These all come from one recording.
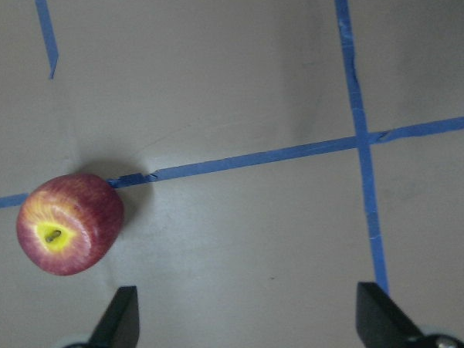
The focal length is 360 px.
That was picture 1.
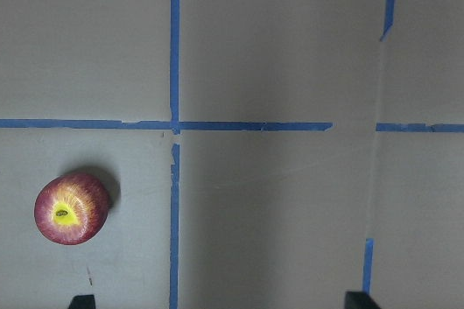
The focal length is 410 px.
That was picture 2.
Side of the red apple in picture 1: left.
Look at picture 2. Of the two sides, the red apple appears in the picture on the left.
